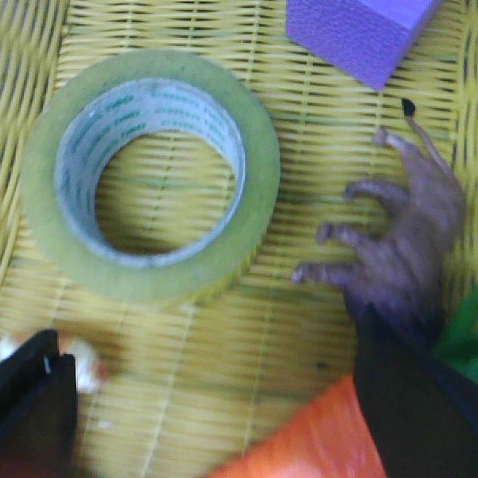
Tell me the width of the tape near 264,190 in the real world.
11.1cm
